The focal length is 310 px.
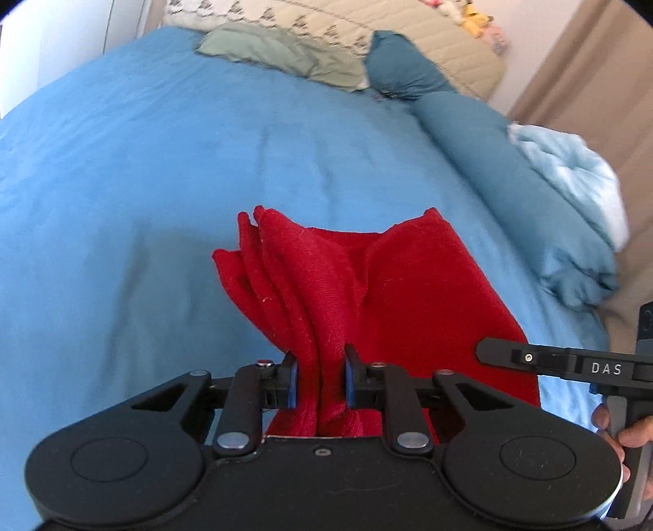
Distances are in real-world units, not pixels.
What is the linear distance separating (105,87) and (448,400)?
768mm

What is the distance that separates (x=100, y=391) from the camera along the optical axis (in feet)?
0.589

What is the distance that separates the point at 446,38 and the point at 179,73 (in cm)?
141.4

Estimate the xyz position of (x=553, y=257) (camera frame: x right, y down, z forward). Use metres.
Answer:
(0.529, -0.059, 0.550)

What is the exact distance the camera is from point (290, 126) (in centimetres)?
58.5

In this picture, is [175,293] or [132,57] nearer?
[175,293]

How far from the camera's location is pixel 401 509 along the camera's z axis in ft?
0.135

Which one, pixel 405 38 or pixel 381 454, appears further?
pixel 405 38

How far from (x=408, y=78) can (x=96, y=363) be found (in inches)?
60.05

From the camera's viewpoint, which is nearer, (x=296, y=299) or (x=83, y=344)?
(x=296, y=299)

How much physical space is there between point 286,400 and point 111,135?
1.611ft

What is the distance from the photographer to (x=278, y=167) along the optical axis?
1.507 feet

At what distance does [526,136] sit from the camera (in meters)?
0.740

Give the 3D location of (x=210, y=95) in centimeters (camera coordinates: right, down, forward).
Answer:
(-25.3, -42.4, 55.8)

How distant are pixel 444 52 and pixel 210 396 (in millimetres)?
1841

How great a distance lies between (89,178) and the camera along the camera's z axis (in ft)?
0.952

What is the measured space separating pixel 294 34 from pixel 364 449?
1.554 m

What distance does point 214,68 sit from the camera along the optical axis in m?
0.694

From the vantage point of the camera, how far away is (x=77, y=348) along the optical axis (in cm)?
18.8

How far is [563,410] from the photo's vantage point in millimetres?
373

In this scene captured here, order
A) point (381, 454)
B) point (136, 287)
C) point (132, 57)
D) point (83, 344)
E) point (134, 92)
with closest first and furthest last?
1. point (381, 454)
2. point (83, 344)
3. point (136, 287)
4. point (134, 92)
5. point (132, 57)

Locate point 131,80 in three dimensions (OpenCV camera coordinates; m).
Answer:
(-0.442, -0.467, 0.480)

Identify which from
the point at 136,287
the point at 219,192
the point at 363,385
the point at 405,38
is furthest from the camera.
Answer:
the point at 405,38
